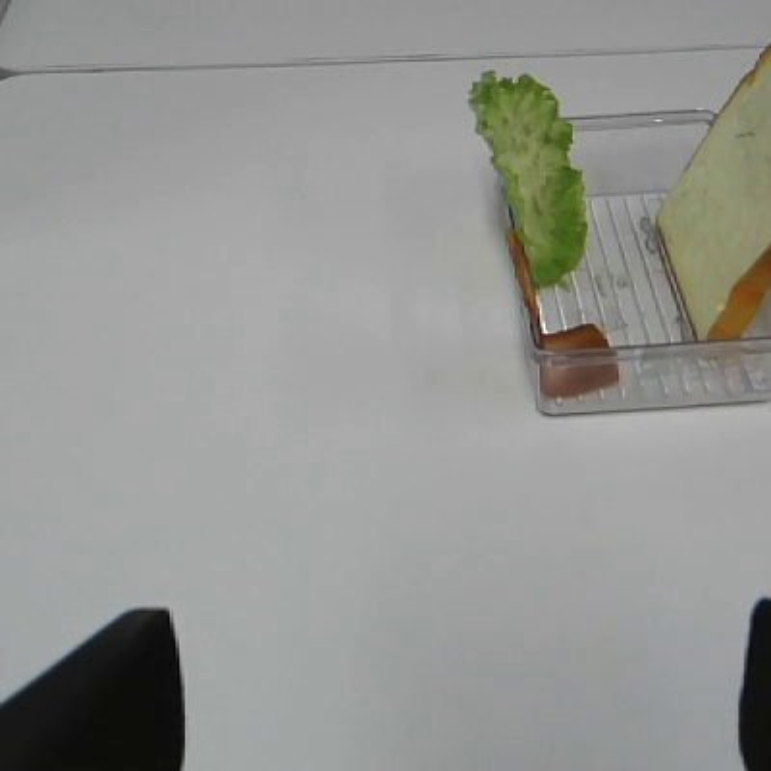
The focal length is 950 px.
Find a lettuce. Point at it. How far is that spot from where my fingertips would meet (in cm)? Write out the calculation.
Where the fingertips would meet: pixel (458, 670), depth ≈ 12.1 cm
Lettuce: pixel (534, 176), depth ≈ 50.8 cm
Forward = object depth - fingertip depth = 50.8 - 12.1 = 38.7 cm
Right of the fingertips ≈ 4.0 cm
Down from the fingertips ≈ -16.2 cm
Distance = √(forward² + right² + down²) = √(38.7² + 4.0² + (-16.2)²) = 42.1 cm
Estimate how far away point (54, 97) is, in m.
0.649
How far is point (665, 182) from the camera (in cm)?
58.6
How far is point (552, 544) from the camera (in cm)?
42.5
